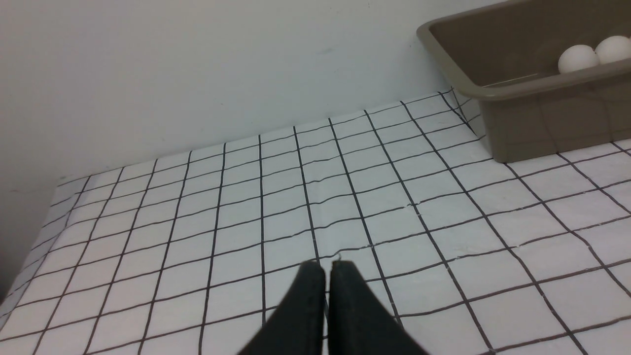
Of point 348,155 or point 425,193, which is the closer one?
point 425,193

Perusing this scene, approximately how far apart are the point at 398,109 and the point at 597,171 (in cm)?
24.0

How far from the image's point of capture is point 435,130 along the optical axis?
0.496m

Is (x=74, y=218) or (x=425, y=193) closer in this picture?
(x=425, y=193)

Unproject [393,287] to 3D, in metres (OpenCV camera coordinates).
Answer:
(0.055, 0.077, 0.326)

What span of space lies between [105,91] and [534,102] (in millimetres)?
466

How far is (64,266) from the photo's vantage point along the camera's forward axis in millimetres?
441

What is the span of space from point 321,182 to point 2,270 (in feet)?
1.765

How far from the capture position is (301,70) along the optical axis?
542 millimetres

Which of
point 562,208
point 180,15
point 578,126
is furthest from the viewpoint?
point 180,15

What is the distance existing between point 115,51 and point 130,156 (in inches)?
5.45

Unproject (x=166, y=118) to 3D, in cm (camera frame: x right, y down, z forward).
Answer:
(-19.0, -8.2, 56.1)

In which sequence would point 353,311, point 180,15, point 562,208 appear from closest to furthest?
1. point 353,311
2. point 562,208
3. point 180,15

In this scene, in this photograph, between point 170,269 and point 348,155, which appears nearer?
point 170,269

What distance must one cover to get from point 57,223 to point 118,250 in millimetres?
125

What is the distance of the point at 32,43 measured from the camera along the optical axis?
497 mm

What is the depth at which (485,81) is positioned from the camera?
0.537m

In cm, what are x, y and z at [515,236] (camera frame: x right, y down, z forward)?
(15.0, 4.0, 34.0)

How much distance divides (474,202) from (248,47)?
31.1 centimetres

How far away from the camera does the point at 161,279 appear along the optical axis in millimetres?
392

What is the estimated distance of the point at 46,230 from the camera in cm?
50.7

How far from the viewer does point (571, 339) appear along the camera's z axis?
26.4 cm

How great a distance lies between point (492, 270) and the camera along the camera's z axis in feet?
1.043
